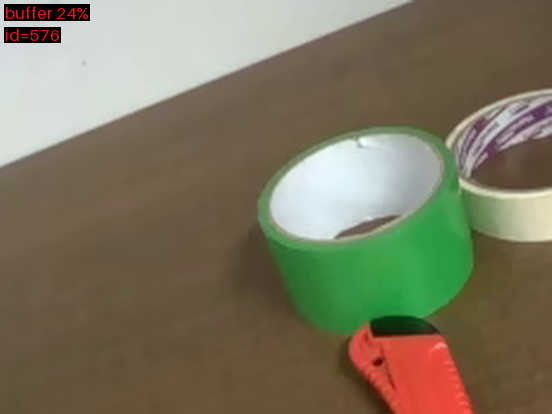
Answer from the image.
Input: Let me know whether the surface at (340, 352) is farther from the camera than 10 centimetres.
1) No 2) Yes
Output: 2
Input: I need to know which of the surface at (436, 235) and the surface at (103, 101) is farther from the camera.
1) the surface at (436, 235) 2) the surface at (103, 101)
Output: 2
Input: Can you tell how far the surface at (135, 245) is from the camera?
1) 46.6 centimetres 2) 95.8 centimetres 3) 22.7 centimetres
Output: 1
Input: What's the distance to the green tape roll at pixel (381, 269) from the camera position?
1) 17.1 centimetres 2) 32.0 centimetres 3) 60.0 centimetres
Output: 2
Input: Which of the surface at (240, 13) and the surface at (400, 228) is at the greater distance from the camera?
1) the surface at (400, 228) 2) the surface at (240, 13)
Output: 2
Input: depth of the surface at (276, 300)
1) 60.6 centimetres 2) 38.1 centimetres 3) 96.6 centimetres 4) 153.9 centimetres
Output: 2
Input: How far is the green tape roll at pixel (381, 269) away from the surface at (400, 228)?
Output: 1.9 centimetres
